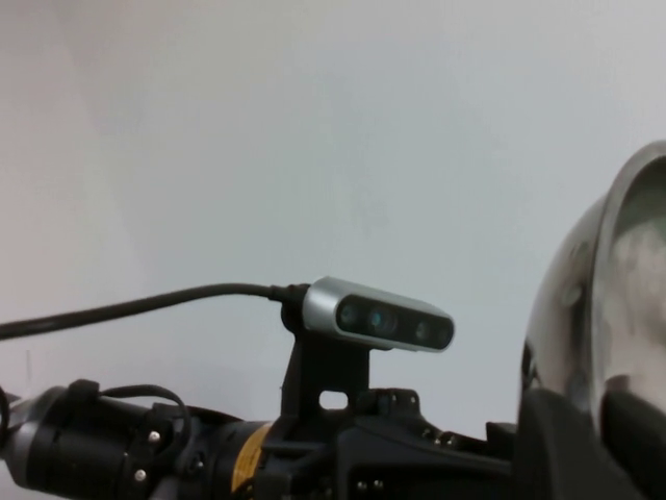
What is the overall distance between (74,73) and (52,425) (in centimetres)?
63.0

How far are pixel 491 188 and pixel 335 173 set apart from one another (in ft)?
0.55

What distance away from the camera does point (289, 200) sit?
2.356ft

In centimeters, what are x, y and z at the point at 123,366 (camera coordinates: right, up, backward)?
(-26.2, -12.9, -80.1)

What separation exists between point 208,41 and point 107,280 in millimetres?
332

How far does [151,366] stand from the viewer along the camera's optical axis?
0.79 metres

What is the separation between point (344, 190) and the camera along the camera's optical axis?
0.69 m

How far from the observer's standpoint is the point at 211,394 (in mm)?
767

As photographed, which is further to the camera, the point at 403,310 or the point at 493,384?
the point at 493,384

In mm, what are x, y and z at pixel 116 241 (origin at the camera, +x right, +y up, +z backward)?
(-279, 29, -822)

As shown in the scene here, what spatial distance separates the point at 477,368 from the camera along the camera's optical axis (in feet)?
2.15

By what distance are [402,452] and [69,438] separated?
212 mm

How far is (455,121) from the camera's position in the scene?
2.092 ft

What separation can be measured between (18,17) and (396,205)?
60.5cm

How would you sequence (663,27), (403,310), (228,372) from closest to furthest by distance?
(403,310), (663,27), (228,372)

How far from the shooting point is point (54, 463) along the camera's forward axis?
0.33 metres

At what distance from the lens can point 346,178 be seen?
2.259 feet

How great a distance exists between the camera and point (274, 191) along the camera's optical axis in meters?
0.72

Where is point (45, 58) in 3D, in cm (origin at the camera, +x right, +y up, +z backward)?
(-38.4, 27.5, -85.7)

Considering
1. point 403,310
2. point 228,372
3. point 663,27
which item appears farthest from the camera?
point 228,372

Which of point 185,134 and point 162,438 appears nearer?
point 162,438

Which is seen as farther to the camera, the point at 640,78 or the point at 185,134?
the point at 185,134

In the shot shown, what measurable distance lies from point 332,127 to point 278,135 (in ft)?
0.22
